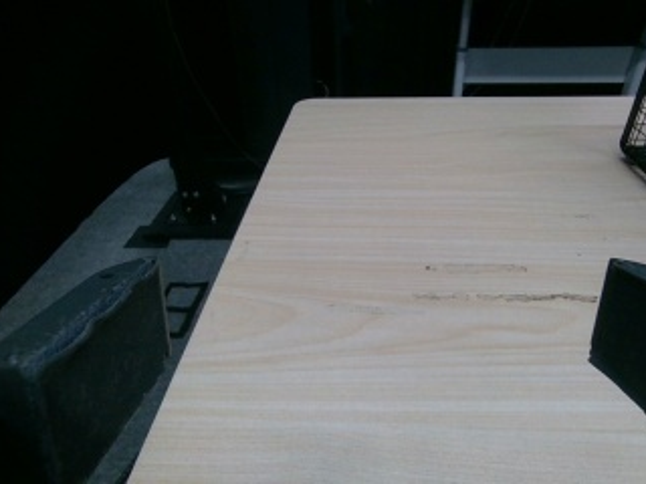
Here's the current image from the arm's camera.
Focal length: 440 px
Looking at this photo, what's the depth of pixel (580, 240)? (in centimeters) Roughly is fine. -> About 26 cm from the camera.
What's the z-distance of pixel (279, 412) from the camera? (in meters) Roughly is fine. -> About 0.19 m from the camera.
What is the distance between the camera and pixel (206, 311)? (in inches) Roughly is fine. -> Close to 9 in.
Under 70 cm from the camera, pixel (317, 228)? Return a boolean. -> true
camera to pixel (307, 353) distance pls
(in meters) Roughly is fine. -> Roughly 0.21 m from the viewpoint.
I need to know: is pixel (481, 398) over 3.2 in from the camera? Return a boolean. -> true
